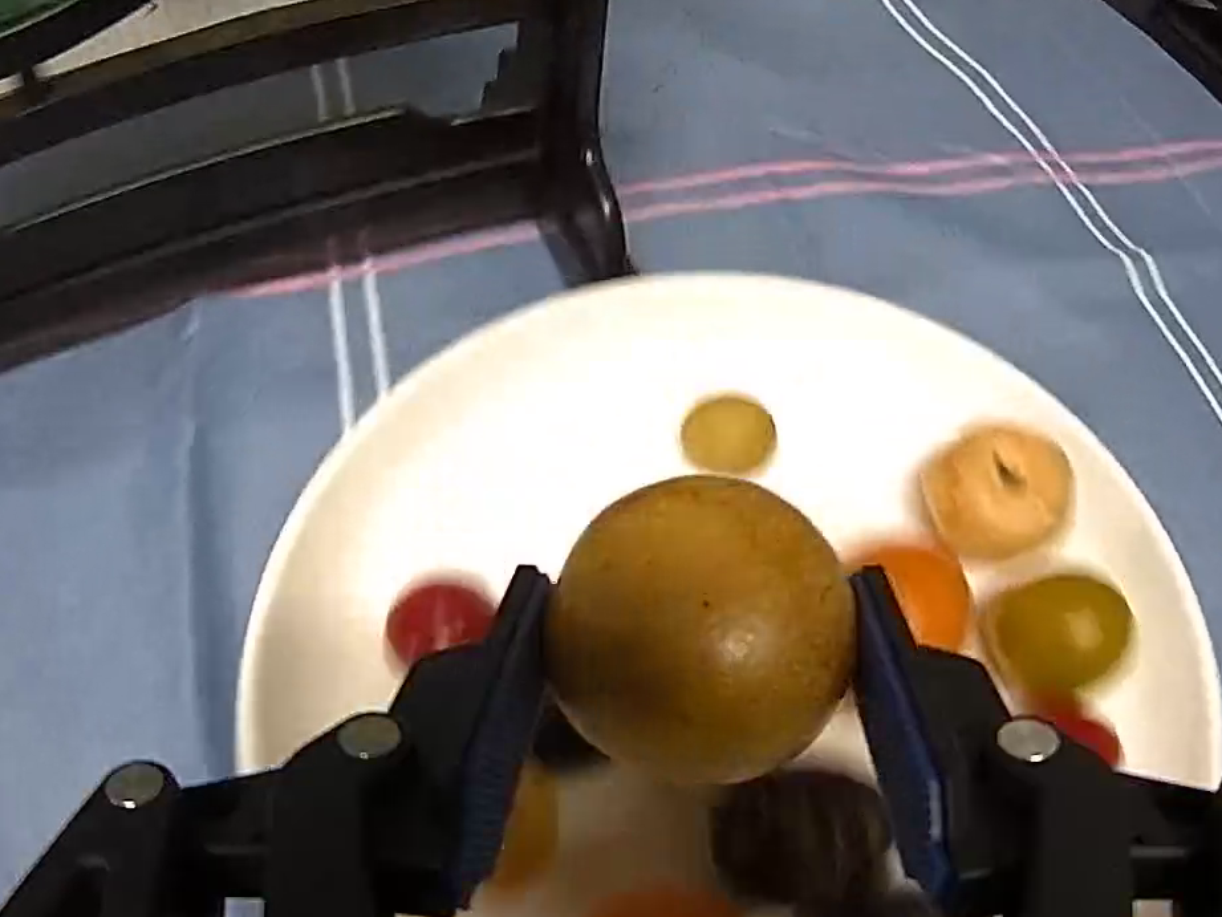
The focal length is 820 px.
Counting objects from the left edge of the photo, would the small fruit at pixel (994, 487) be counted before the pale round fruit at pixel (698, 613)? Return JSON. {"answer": "no"}
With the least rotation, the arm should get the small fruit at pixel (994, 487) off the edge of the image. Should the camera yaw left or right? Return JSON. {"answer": "left"}
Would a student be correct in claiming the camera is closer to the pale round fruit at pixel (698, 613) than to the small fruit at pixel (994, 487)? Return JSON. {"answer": "yes"}
